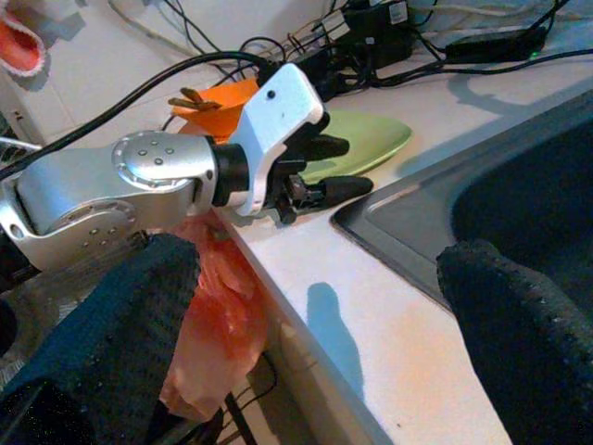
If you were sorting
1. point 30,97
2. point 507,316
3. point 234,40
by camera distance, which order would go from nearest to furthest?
1. point 507,316
2. point 30,97
3. point 234,40

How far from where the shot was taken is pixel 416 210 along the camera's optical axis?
0.285 m

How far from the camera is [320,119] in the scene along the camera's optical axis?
0.830 ft

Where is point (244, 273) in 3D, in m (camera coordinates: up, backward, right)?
(-0.074, -0.509, -0.068)

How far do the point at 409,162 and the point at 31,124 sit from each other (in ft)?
2.445

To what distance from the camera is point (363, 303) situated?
22.0 centimetres

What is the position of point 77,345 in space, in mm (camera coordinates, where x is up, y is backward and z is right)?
(-20, -60, -35)

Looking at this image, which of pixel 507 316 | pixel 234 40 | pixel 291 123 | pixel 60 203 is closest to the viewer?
pixel 507 316

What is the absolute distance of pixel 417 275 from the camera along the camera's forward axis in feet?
0.740

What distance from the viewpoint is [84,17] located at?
0.688 m

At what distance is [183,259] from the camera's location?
0.304ft

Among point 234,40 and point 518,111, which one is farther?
point 234,40

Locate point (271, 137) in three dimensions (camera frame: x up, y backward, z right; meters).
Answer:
(0.056, -0.257, -0.016)

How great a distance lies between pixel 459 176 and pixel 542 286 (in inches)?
10.53

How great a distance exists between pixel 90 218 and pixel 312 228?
0.527 ft

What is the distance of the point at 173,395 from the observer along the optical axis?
52.5cm

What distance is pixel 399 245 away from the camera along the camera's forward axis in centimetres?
25.5

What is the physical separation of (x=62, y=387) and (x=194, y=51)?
2.768 ft

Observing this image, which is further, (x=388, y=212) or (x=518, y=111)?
(x=518, y=111)

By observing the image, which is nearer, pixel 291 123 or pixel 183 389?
pixel 291 123

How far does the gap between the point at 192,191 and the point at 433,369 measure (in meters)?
0.186

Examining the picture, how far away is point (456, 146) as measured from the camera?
1.187ft

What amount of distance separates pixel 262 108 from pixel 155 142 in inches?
3.06
